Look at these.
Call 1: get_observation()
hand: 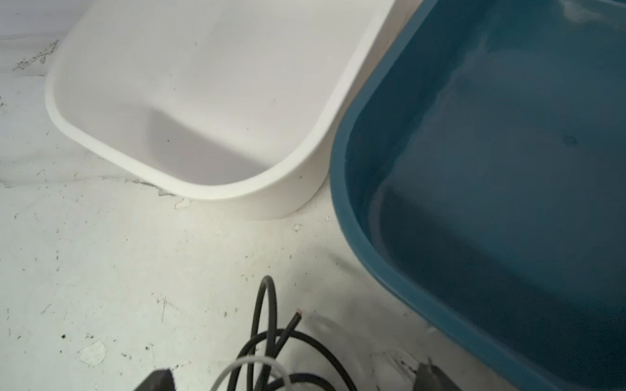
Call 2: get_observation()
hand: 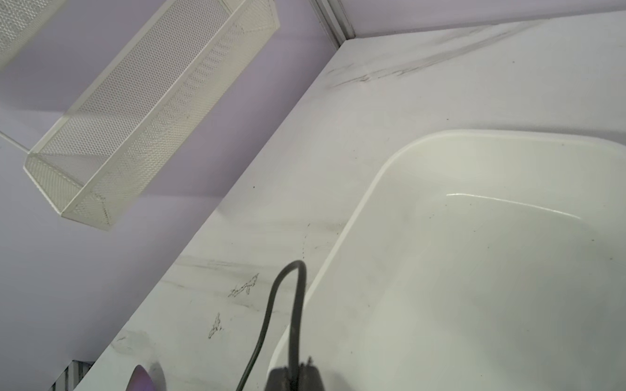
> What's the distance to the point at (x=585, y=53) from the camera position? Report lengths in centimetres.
30.5 centimetres.
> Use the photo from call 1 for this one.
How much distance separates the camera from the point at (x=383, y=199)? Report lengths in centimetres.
17.0 centimetres.
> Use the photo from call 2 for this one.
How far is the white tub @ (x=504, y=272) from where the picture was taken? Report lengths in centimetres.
23.5 centimetres.
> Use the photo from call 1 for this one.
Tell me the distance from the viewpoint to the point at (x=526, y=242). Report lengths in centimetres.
15.7 centimetres.
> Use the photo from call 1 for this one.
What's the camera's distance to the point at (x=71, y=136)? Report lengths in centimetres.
14.3 centimetres.
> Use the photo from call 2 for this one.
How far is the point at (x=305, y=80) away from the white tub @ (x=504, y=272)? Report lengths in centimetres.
47.6 centimetres.
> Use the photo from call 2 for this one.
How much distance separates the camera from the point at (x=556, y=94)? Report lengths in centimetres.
29.7 centimetres.
